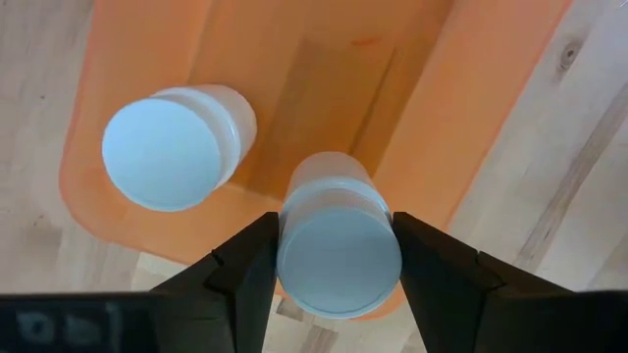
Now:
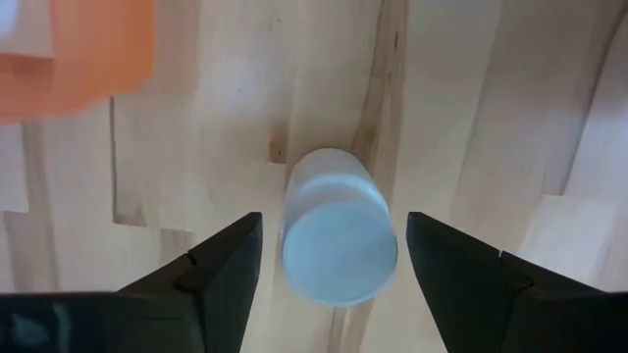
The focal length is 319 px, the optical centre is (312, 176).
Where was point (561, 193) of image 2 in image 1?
out of view
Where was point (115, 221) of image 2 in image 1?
[277, 312]
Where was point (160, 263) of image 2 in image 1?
[300, 348]
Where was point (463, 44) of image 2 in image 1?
[591, 248]
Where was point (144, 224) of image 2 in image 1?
[301, 319]
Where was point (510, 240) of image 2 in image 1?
out of view
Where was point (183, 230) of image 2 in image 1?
[331, 330]
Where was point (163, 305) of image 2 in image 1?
on the gripper
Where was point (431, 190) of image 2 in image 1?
hidden
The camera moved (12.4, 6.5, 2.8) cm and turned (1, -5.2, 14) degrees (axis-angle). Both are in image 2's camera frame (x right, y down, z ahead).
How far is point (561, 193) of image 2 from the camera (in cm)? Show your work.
Match in image 1: out of view, so can't triangulate
Depth by eye ~ 17.0 cm
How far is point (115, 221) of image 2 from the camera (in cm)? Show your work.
Match in image 1: (277, 312)
Lens distortion: small
Without the rotation = (277, 312) rotated by (-1, 5.2, -14) degrees = (340, 319)
Parallax in x = 340 - 115 = 225 px
Pixels from centre = 340 - 312 = 28 px
Depth = (focal length * move right - pixels from centre * move ahead) / parallax = (319 * 12.4 - 28 * 2.8) / 225 = (3955.6 - 78.4) / 225 = 3877.2 / 225 = 17.2 cm
